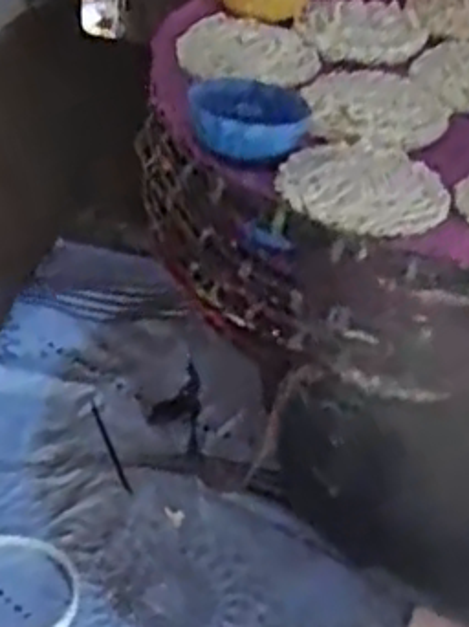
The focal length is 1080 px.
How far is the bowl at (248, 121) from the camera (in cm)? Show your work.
Edge pixels: (190, 118), (309, 118)
Real size ≈ 6.0 cm
Size in the image = 309 - 190 = 119 px
Distance from the camera = focal length * real size / size in the image = 1080 * 6.0 / 119 = 54.5 cm
